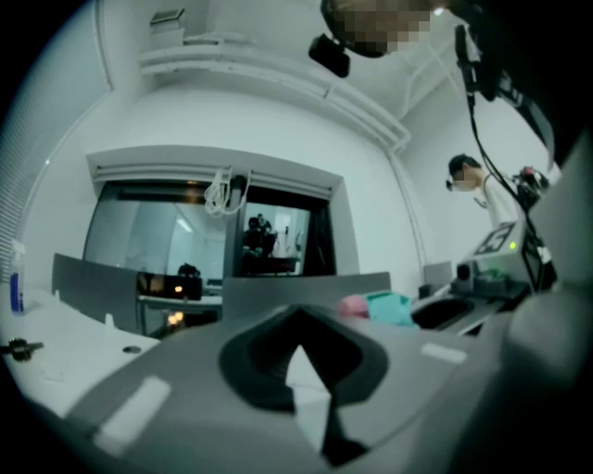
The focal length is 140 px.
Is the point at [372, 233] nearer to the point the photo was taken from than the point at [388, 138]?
yes
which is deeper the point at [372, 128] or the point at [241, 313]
the point at [372, 128]
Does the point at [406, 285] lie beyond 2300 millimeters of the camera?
no
